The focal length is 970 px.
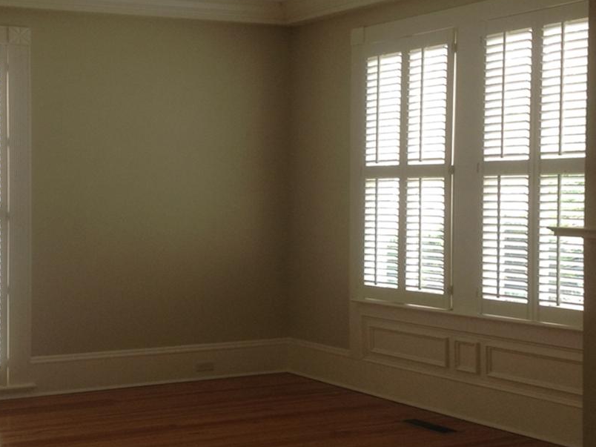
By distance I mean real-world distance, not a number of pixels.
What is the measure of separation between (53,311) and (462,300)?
9.22ft

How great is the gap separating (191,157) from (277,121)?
31.3 inches

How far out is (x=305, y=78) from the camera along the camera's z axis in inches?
293

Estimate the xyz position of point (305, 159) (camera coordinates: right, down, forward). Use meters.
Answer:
(0.05, -0.49, 7.48)

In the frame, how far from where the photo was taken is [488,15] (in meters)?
5.81

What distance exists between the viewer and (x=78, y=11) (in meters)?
6.70

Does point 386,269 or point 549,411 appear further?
point 386,269

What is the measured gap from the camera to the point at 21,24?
6554 millimetres

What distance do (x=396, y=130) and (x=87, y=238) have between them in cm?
230

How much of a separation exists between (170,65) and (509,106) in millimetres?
2658

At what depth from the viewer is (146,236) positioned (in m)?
7.07

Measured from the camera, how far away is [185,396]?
6.76 meters

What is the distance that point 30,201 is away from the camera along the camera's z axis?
657 centimetres

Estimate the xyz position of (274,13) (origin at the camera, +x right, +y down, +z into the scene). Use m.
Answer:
(-0.18, -1.61, 7.39)

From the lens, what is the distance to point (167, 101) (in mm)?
7122

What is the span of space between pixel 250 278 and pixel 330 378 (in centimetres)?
100

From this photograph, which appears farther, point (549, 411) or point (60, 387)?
point (60, 387)

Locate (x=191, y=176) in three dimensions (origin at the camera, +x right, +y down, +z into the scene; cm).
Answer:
(-80, -35, 726)

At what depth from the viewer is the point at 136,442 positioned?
17.9 ft

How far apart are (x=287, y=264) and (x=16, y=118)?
7.99 ft
